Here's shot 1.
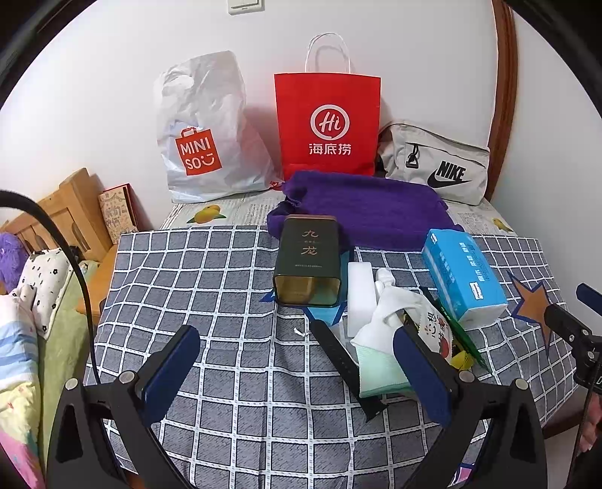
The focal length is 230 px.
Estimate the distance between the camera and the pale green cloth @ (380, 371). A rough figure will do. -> about 200 mm
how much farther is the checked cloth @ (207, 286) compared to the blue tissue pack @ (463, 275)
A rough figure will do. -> about 74 mm
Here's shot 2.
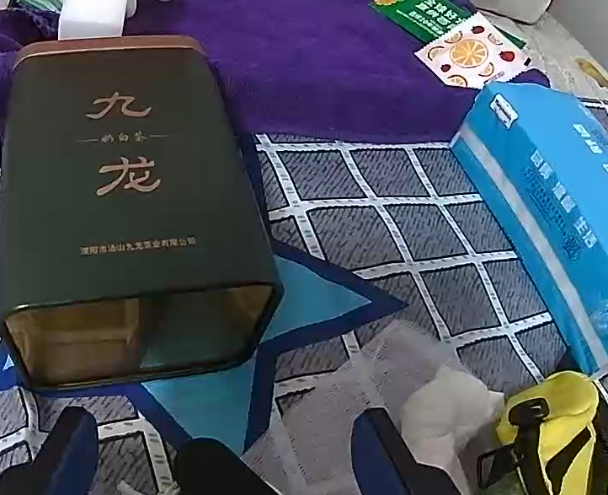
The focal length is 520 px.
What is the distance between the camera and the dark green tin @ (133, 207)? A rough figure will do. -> about 139 mm
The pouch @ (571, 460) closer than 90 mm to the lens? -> no
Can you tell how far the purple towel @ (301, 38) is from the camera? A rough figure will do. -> about 328 mm
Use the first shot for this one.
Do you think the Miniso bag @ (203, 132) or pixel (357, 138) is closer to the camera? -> the Miniso bag @ (203, 132)
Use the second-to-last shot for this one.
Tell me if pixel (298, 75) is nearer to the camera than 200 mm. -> no
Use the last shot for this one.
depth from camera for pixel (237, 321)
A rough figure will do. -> about 155 mm
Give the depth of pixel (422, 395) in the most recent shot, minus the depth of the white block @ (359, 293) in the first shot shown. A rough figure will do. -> -47 mm
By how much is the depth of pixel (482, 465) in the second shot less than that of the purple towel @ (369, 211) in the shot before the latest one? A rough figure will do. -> 267 mm
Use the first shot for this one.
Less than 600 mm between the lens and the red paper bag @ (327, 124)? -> yes
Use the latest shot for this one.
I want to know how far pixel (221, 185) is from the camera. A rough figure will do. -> about 153 mm
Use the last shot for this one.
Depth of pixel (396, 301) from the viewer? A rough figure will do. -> about 221 mm
